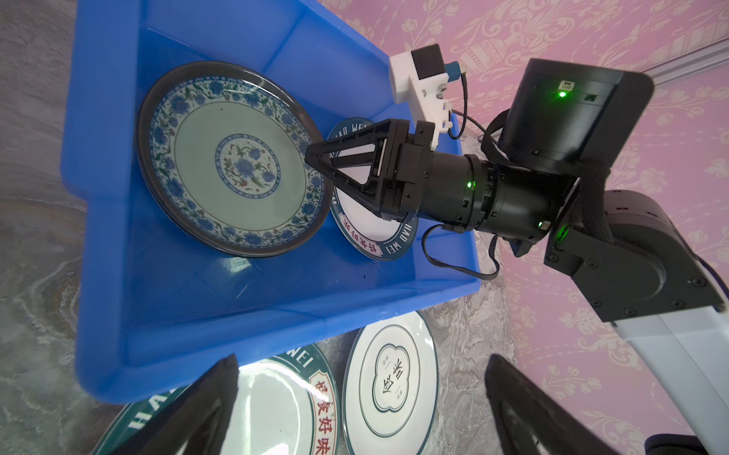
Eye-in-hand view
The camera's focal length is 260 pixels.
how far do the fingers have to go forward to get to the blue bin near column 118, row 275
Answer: 2.1 centimetres
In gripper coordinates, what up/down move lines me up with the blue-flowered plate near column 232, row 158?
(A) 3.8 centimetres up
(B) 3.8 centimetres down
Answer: A
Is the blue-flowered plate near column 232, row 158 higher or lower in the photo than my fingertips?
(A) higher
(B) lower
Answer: A
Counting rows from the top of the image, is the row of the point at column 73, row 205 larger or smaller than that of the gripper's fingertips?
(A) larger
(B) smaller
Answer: B
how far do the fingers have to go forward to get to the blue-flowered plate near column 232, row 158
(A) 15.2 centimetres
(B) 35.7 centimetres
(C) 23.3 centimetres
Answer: A
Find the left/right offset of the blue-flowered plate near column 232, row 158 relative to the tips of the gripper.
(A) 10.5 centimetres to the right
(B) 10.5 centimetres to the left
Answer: B
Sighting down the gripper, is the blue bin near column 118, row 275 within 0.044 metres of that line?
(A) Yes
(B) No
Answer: B
